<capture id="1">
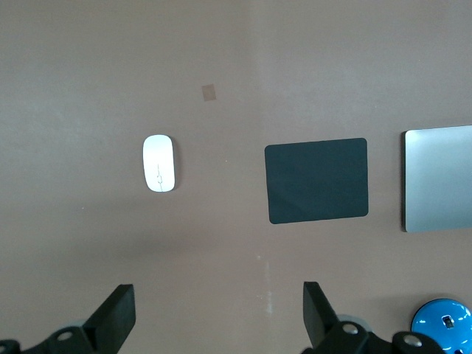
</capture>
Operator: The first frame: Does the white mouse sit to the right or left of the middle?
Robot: Left
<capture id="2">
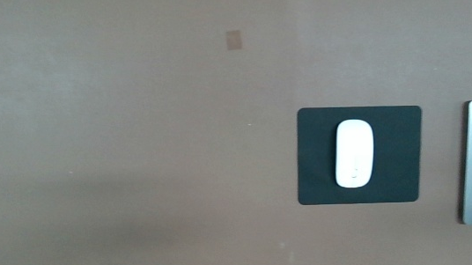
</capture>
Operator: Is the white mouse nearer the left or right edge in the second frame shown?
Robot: Right
